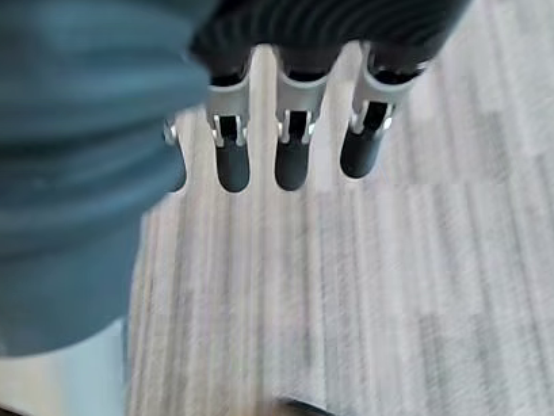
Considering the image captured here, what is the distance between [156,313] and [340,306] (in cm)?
27.8

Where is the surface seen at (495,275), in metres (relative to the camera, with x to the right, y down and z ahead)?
(0.289, 0.095, 0.618)

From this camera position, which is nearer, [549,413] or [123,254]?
[123,254]

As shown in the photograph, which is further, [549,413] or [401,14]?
[549,413]

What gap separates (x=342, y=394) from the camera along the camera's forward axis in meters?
0.56

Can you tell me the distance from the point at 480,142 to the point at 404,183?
12.5 centimetres

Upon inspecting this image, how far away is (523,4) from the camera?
82.5 cm

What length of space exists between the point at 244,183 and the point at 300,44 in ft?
0.38

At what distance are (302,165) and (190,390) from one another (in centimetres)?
48.6

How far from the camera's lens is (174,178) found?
68mm

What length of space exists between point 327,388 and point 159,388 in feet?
0.79

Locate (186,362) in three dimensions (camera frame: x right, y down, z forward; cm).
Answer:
(-13.1, 22.6, 59.0)

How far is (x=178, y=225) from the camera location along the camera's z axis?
0.70 m

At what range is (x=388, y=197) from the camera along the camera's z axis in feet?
2.24

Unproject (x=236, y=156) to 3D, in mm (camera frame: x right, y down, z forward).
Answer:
(-17, -21, 182)

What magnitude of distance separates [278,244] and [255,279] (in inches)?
2.61

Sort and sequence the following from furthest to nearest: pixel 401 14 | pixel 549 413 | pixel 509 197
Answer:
pixel 509 197
pixel 549 413
pixel 401 14

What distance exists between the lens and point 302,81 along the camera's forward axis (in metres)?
0.15

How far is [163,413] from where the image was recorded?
1.837ft

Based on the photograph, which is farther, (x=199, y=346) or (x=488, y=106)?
(x=488, y=106)

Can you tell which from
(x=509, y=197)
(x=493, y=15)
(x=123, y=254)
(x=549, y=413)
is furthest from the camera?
(x=493, y=15)

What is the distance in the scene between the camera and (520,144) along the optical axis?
2.309 feet

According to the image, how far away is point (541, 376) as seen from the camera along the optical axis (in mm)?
558
